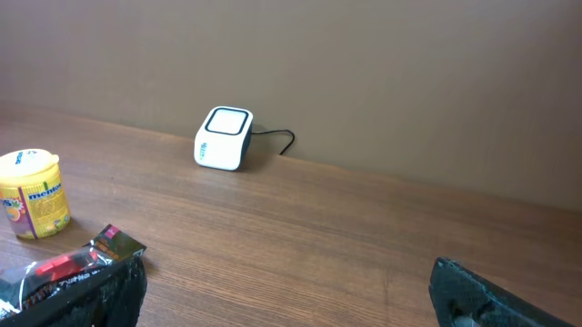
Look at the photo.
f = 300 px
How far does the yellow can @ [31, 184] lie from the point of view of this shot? Roughly 315 millimeters from the viewpoint.
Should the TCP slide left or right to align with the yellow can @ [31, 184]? Left.
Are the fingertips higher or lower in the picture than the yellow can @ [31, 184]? In the picture, the fingertips appear lower than the yellow can @ [31, 184].
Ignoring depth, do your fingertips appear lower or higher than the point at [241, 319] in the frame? In the frame, the fingertips appear higher than the point at [241, 319].
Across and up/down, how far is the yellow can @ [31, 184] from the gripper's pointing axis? The gripper should go 278 millimeters left and 82 millimeters down.
